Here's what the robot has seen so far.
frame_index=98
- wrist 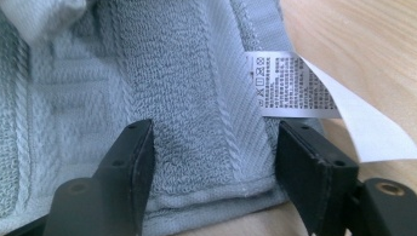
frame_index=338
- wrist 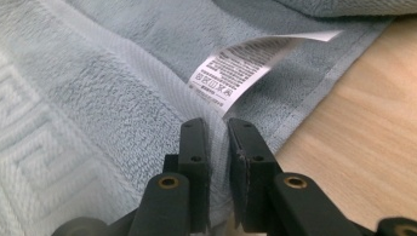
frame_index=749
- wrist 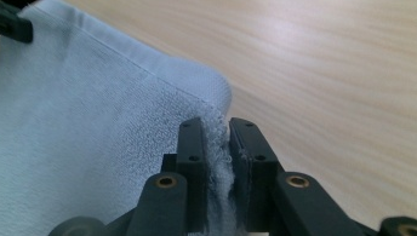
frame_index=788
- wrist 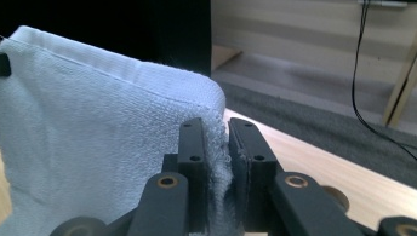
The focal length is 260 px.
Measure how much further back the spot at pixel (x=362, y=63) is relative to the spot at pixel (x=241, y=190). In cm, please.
123.3 cm
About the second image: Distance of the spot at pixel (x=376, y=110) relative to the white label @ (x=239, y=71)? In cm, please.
7.6 cm
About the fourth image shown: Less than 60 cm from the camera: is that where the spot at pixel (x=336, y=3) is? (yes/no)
No
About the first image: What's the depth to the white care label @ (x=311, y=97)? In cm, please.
10.6 cm
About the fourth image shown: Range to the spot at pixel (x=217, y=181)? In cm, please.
9.0 cm
